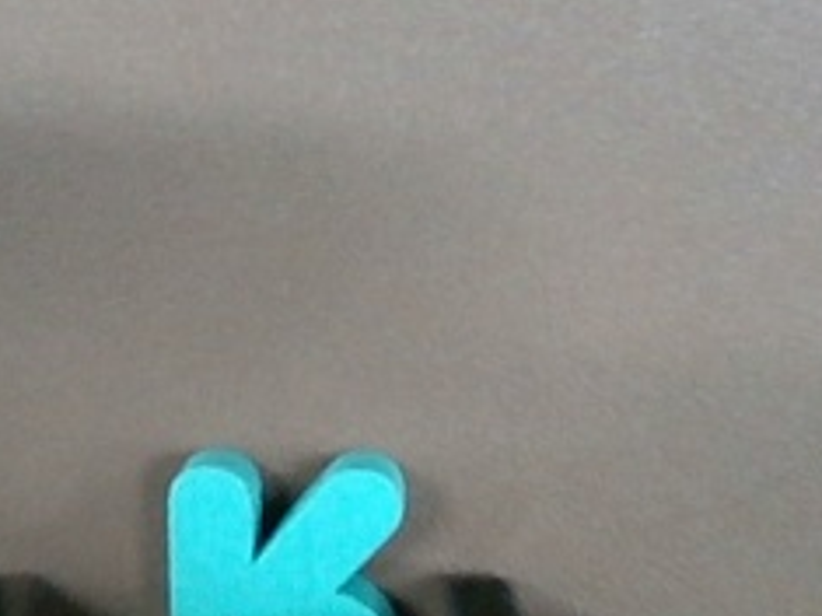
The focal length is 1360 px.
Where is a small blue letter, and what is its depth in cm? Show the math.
Location: (299, 589)
Edge pixels: (173, 609), (390, 609)
Apparent size = 390 − 173 = 217 px
Actual size ≈ 2.4 cm
Distance from the camera = focal length × actual size ÷ apparent size = 1360 × 2.4 ÷ 217 = 15.0 cm
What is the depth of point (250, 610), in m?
0.147
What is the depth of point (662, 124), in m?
0.147
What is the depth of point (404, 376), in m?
0.152
